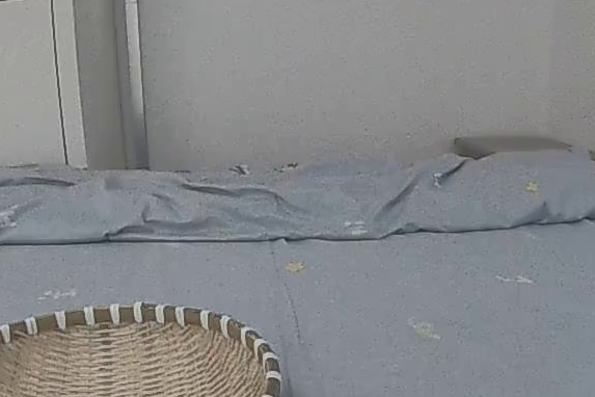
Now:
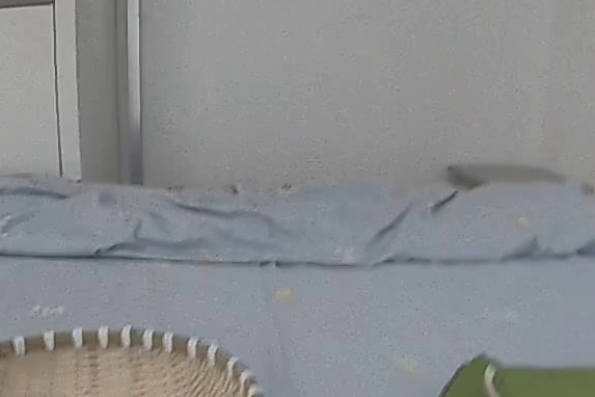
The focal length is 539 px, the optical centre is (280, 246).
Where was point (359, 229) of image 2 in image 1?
[368, 202]
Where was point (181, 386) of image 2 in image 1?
[195, 358]
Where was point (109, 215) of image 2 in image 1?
[116, 200]
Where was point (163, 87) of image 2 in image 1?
[165, 74]
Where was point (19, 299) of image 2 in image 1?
[29, 285]
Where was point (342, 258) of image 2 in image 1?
[351, 231]
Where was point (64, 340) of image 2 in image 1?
[76, 319]
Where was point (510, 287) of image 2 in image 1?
[521, 253]
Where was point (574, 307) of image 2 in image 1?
[586, 270]
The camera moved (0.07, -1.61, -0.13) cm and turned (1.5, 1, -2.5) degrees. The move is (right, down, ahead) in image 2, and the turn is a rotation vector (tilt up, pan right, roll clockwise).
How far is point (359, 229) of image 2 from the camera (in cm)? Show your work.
Same point in image 1: (368, 202)
Lens distortion: small
Without the rotation = (368, 202) rotated by (-1.5, -1, 2.5) degrees = (360, 220)
Shift in y = 220 - 229 = -9 px, too small to triangulate
Depth by eye ≈ 93.7 cm
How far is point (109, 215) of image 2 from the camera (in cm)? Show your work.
Same point in image 1: (116, 200)
Lens distortion: small
Without the rotation = (116, 200) rotated by (-1.5, -1, 2.5) degrees = (108, 207)
Shift in y = 207 - 215 = -8 px, too small to triangulate
Depth by eye ≈ 92.4 cm
